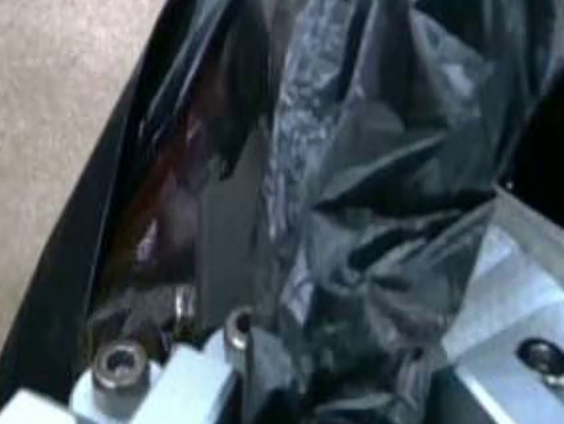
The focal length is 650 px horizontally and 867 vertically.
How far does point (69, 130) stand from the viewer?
1.884 feet

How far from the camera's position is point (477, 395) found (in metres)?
0.093

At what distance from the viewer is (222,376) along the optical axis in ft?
0.309

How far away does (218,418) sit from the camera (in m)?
0.088

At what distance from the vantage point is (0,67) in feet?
1.890

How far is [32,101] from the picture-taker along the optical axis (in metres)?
0.573

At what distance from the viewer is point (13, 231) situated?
51.3cm

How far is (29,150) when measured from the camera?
0.549 meters

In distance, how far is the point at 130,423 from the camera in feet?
0.308
